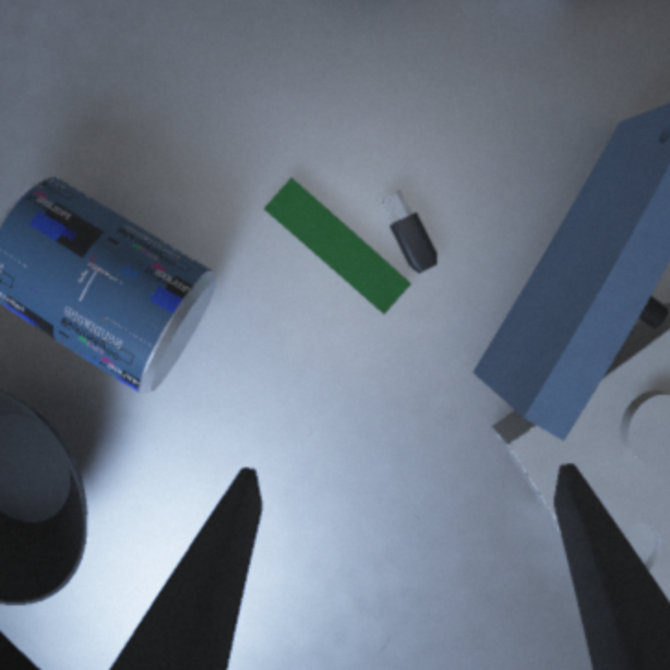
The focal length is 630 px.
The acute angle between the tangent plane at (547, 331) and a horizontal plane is 90°.
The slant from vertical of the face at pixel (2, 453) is 90°.
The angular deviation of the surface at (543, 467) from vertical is 90°.
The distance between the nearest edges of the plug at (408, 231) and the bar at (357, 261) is 0.6 cm.
